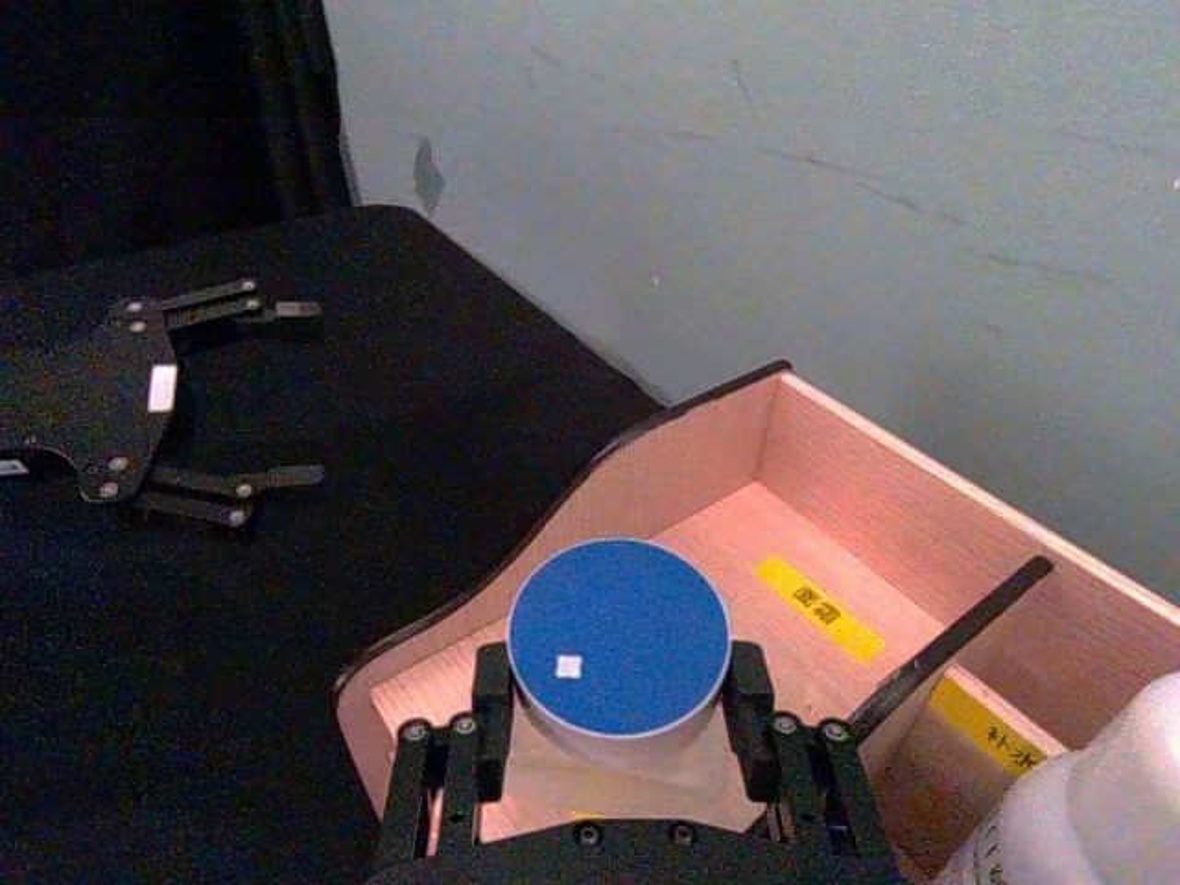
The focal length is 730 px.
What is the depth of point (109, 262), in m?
0.65
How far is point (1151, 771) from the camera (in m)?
0.10
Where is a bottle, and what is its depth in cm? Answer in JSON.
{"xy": [1092, 819], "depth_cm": 11.3}
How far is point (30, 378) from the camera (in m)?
0.25
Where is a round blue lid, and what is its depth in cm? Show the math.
Pixel: (616, 625)
Endpoints: (507, 638), (729, 638)
Span in pixels = 729 − 507 = 222 px
Actual span ≈ 4.5 cm
Distance = focal length × actual span ÷ span in pixels = 730 × 4.5 ÷ 222 = 14.8 cm
